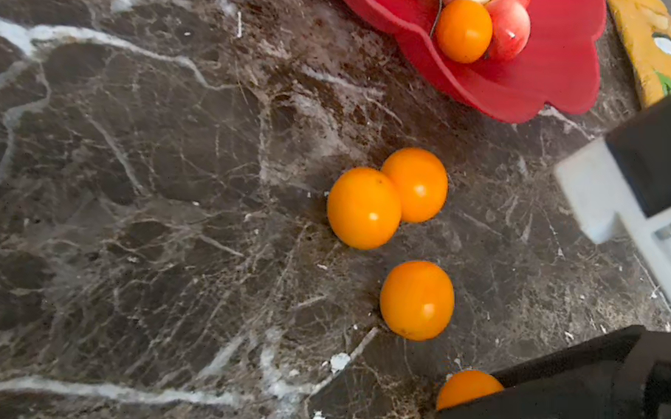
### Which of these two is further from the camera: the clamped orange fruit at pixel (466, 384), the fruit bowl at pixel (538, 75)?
The fruit bowl

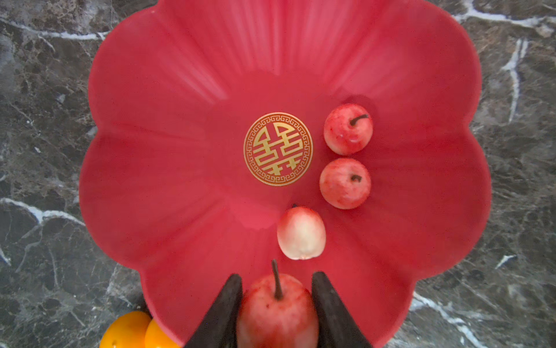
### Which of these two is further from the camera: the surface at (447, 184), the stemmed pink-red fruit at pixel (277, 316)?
The surface at (447, 184)

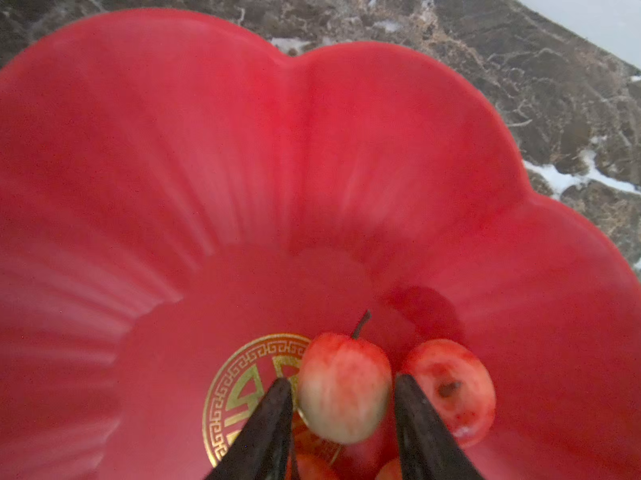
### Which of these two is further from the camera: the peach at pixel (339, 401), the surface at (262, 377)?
The surface at (262, 377)

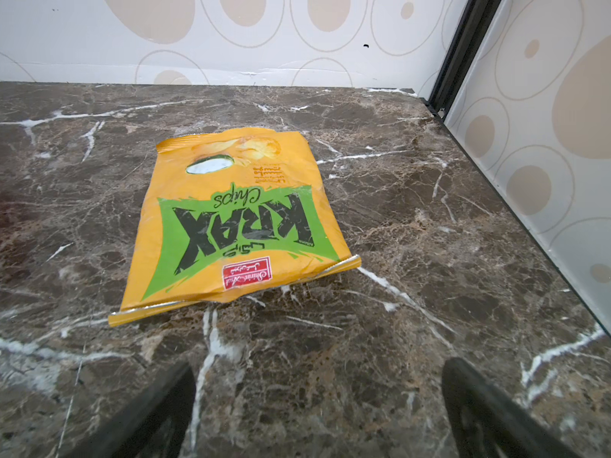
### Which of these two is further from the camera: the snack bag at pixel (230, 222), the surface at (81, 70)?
The surface at (81, 70)

